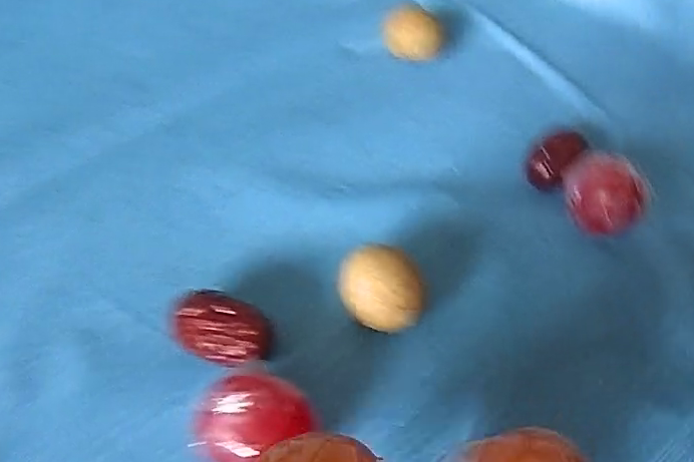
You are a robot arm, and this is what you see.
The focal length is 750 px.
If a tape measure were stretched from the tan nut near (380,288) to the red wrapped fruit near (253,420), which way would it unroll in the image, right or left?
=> left
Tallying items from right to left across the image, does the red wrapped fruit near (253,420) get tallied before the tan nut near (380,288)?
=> no
